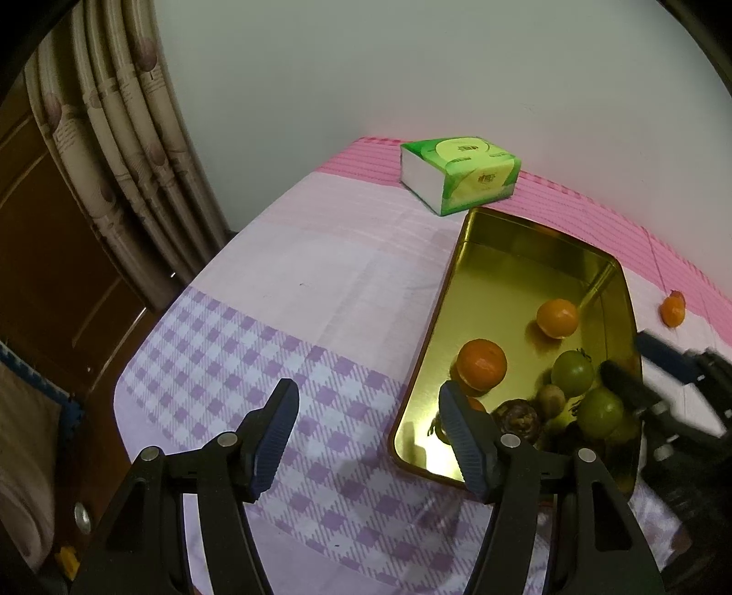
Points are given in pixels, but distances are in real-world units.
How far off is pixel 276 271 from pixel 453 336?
0.179m

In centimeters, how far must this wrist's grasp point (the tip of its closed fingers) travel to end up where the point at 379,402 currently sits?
6.9

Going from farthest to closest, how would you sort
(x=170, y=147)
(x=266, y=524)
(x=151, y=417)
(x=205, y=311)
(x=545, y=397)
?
(x=170, y=147), (x=205, y=311), (x=151, y=417), (x=545, y=397), (x=266, y=524)

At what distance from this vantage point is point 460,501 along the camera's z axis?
0.145 metres

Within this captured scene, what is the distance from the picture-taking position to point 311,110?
1.561ft

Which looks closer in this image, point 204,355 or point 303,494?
point 303,494

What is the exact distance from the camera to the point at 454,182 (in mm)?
274

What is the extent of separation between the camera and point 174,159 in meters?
0.673

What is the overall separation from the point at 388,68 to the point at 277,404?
511mm

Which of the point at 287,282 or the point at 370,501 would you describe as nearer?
the point at 370,501

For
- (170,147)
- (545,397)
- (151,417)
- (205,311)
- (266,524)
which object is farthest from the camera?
(170,147)

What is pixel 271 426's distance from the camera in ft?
0.275

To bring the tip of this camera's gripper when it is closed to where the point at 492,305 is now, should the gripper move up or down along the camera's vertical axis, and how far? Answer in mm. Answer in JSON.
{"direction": "up", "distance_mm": 37}

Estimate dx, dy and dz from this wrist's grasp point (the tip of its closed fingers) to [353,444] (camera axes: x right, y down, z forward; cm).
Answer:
(-0.9, 5.7, 4.4)

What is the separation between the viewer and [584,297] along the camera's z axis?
231mm

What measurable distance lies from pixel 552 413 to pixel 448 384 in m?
0.115

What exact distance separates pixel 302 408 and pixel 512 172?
0.360 meters

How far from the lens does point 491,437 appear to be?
7.6 centimetres

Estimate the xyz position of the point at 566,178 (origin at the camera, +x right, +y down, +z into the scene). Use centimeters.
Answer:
(33.1, -21.6, 34.4)

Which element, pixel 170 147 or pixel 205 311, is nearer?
pixel 205 311

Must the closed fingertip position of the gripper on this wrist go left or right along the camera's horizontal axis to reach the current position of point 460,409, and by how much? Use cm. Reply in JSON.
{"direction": "right", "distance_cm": 3.4}

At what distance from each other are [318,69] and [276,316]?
0.487m

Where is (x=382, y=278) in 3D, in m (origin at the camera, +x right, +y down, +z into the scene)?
(0.014, -0.028, 0.258)

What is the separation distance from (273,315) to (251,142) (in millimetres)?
619

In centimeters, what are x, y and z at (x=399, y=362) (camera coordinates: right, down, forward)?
(2.5, 4.1, 20.9)

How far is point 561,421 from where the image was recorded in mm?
167

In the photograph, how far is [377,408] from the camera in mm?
189
